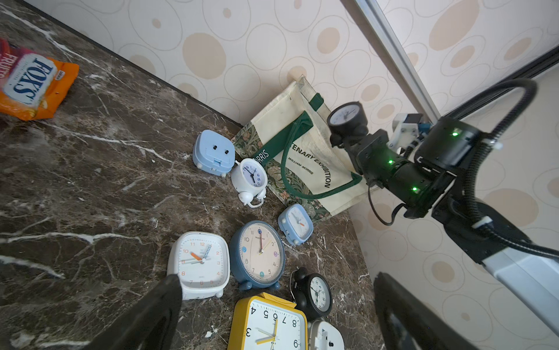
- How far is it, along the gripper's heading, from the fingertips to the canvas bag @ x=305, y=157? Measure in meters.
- 0.362 m
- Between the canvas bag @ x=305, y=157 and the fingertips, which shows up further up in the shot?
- the canvas bag @ x=305, y=157
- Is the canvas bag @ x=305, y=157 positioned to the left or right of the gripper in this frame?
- right
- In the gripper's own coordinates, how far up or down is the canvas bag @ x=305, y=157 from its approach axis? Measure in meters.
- down: 0.084 m
